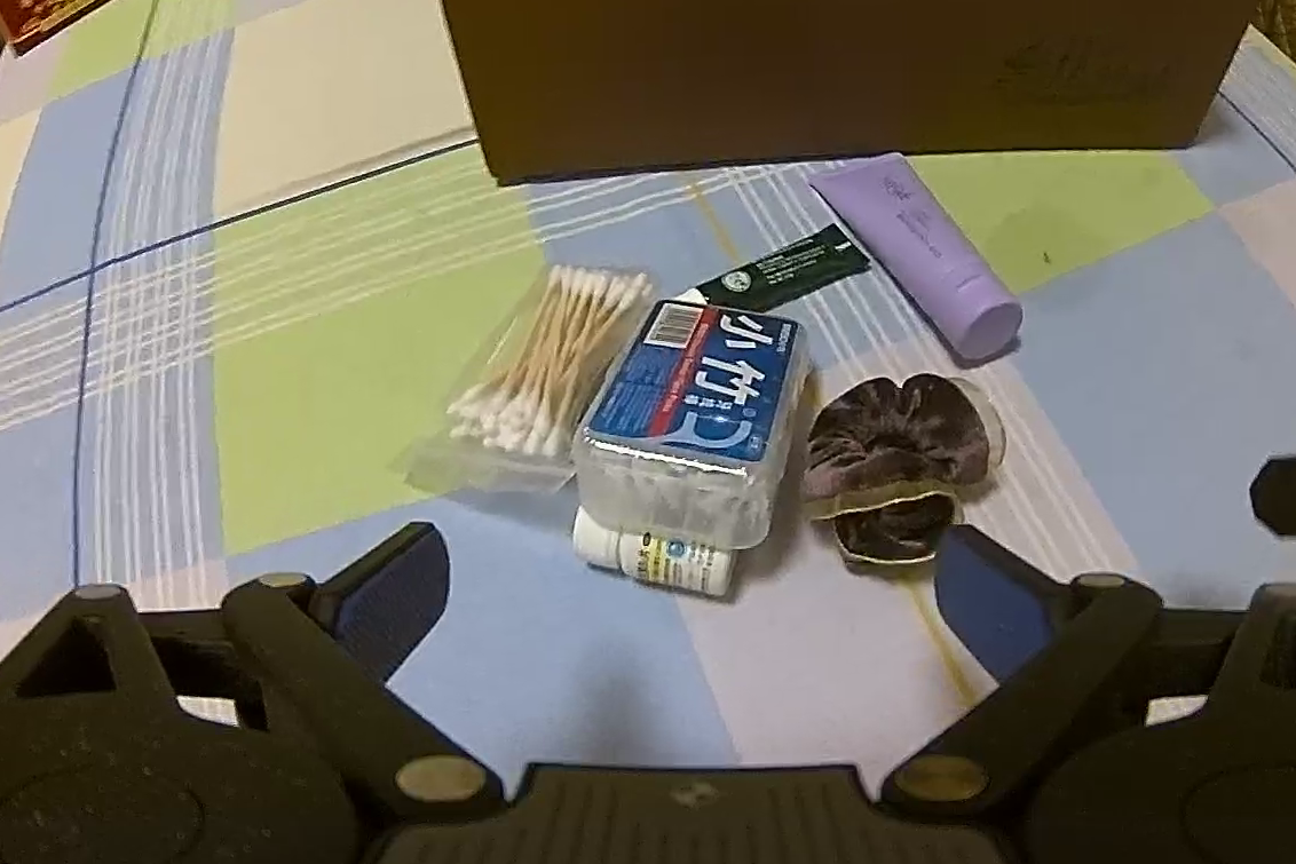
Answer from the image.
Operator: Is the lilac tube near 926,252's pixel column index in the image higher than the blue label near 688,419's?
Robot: yes
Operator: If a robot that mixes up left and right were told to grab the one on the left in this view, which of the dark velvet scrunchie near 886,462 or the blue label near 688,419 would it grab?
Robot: the dark velvet scrunchie
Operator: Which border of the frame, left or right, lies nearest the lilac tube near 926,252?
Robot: right
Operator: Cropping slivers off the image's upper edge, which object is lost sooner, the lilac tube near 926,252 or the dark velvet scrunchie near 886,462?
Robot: the lilac tube
